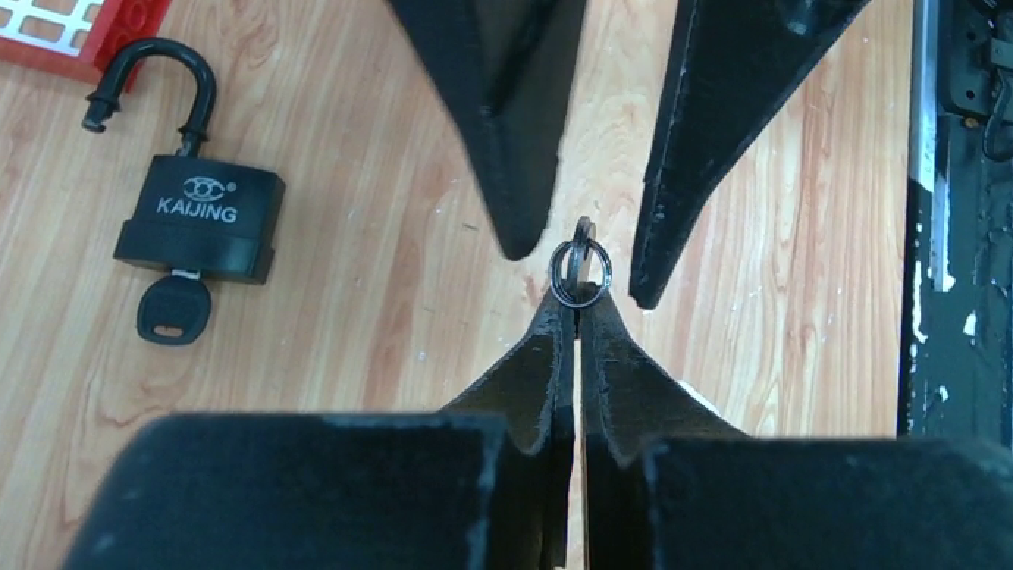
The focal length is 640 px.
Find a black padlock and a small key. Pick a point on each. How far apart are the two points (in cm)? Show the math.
Black padlock: at (200, 228), depth ≈ 26.1 cm
Small key: at (173, 309), depth ≈ 26.0 cm
Offset in the image plane ≈ 3.5 cm
Depth offset = 26.1 - 26.0 = 0.1 cm
Distance = sqrt(offset in the image plane^2 + depth offset^2) = sqrt(3.5^2 + 0.1^2) = 3.5 cm
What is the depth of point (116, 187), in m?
0.282
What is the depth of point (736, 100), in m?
0.080
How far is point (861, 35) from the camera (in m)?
0.385
